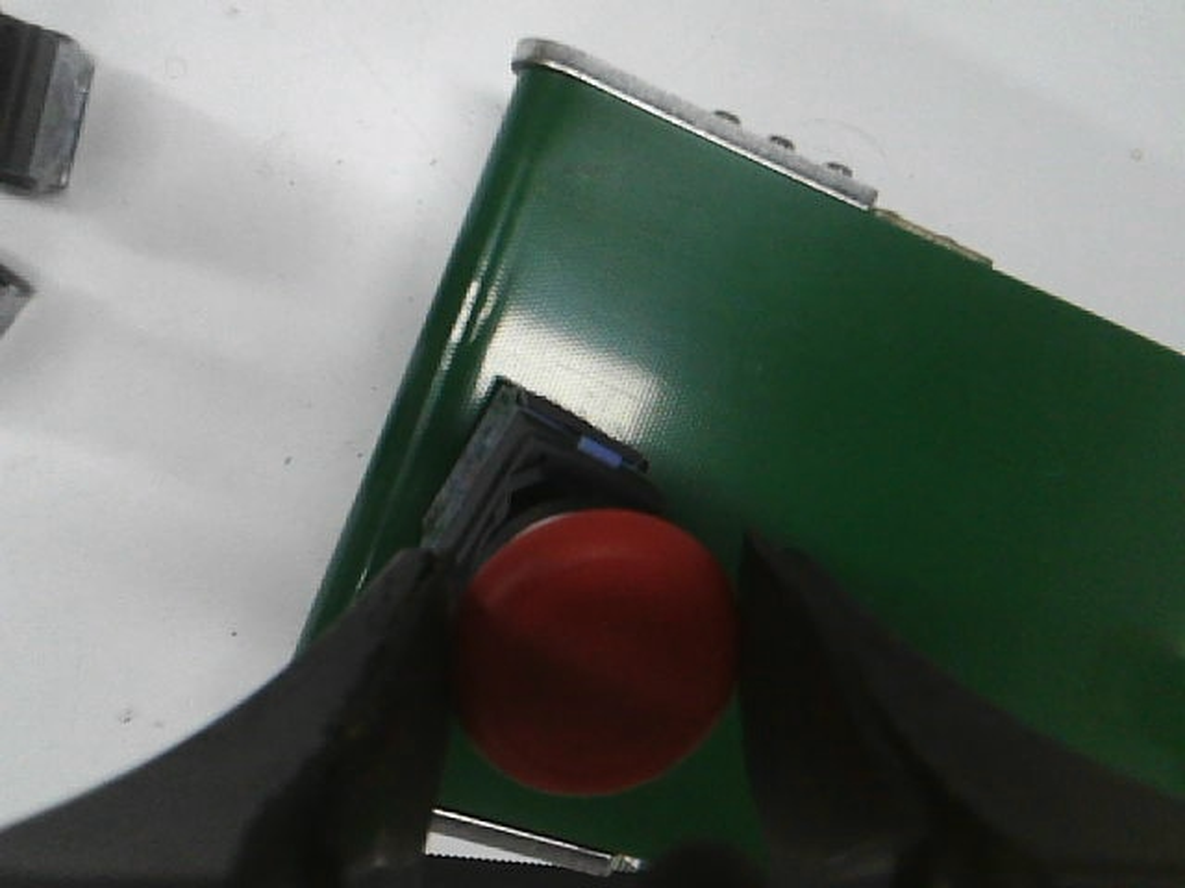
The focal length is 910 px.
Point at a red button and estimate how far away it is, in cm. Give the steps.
Pixel: (598, 624)
Endpoints: (597, 511), (597, 792)
Size in the image = 792 - 511 = 281 px
True size ~ 3.7 cm
Distance = focal length * true size / size in the image = 910 * 3.7 / 281 = 12.0 cm
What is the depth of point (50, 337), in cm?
23.2
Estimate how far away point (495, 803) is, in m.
0.193
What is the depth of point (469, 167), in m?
0.248
